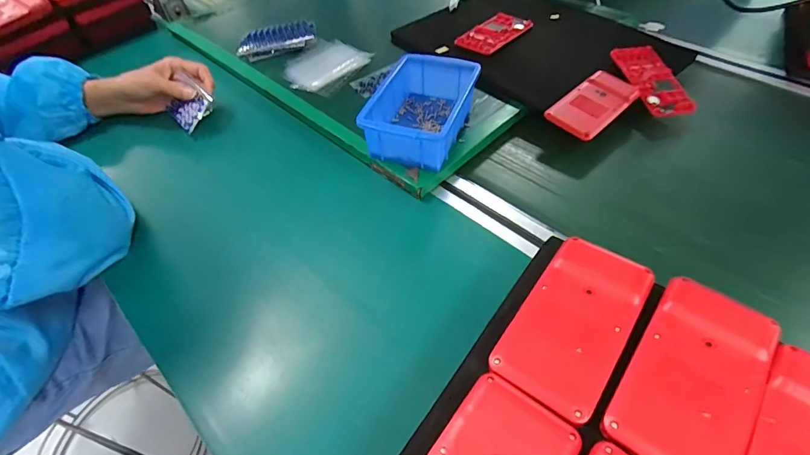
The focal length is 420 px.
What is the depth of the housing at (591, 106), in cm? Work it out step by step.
Endpoints: (563, 129), (622, 79)
True span ≈ 9.1 cm
Apparent span = √((622 - 563)² + (129 - 79)²) = 77 px
Depth = focal length · true span / apparent span = 420 · 9.1 / 77 = 49.6 cm
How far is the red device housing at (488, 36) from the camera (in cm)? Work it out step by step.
Endpoints: (454, 44), (533, 23)
True span ≈ 11.9 cm
Apparent span = √((533 - 454)² + (44 - 23)²) = 82 px
Depth = focal length · true span / apparent span = 420 · 11.9 / 82 = 61.0 cm
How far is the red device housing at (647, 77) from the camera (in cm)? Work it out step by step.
Endpoints: (628, 47), (678, 115)
True span ≈ 10.6 cm
Apparent span = √((678 - 628)² + (115 - 47)²) = 84 px
Depth = focal length · true span / apparent span = 420 · 10.6 / 84 = 53.0 cm
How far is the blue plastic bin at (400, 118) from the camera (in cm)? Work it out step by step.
Endpoints: (429, 54), (401, 164)
True span ≈ 12.8 cm
Apparent span = √((429 - 401)² + (164 - 54)²) = 114 px
Depth = focal length · true span / apparent span = 420 · 12.8 / 114 = 47.2 cm
